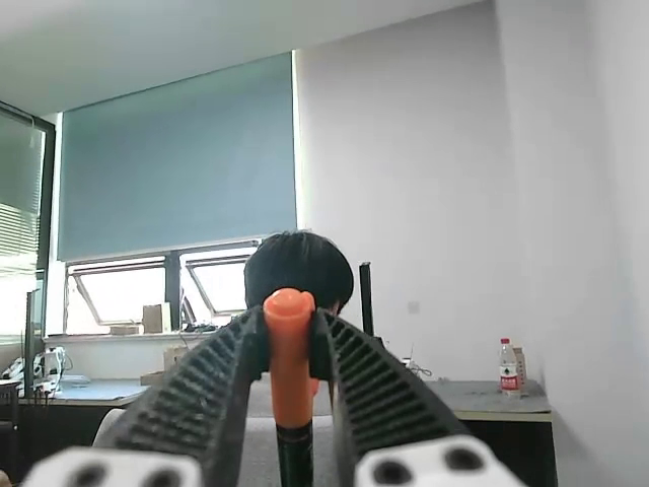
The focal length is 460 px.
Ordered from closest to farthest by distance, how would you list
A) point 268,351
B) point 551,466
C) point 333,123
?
1. point 268,351
2. point 551,466
3. point 333,123

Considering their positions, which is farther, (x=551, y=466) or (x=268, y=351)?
(x=551, y=466)

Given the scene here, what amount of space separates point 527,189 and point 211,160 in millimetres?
1601

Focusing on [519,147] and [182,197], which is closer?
[519,147]

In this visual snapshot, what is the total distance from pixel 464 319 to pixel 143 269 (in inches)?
71.73

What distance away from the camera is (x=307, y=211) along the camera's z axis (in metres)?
2.25

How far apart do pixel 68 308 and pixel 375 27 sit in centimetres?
241.4

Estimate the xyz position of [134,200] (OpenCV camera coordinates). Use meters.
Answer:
(-1.073, -0.224, 2.686)

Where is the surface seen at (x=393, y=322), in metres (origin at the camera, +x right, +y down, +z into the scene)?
(0.338, 0.373, 2.059)

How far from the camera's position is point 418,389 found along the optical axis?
0.316 ft

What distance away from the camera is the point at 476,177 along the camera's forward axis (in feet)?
6.56

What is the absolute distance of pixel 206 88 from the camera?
2560mm

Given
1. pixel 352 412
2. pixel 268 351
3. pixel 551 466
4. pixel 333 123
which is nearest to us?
pixel 352 412

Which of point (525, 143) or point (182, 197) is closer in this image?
point (525, 143)

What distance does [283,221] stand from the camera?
7.717 feet

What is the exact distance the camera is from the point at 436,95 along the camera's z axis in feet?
6.83

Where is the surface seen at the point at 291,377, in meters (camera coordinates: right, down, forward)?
(-0.008, 0.040, 0.132)

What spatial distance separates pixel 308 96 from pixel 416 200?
759 mm

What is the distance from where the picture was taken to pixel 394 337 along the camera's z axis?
6.716 feet

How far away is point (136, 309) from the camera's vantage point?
271.5 centimetres

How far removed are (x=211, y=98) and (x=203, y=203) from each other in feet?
1.90

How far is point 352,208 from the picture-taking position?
217.9cm

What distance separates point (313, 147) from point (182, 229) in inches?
34.99
